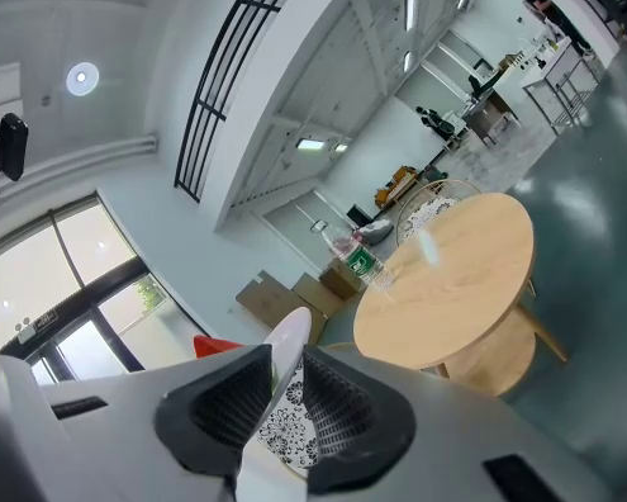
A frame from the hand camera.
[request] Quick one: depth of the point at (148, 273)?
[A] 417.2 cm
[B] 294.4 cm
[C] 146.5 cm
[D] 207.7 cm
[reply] D
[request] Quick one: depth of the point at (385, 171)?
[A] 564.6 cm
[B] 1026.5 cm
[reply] A
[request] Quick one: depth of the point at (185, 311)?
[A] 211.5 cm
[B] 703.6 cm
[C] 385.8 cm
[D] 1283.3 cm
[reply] A
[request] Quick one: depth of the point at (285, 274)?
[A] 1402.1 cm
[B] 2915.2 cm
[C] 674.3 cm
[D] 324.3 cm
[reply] D
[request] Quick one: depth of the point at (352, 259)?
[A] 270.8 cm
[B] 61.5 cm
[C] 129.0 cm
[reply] B
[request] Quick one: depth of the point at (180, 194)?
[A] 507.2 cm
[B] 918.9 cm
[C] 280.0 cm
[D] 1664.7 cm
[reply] C
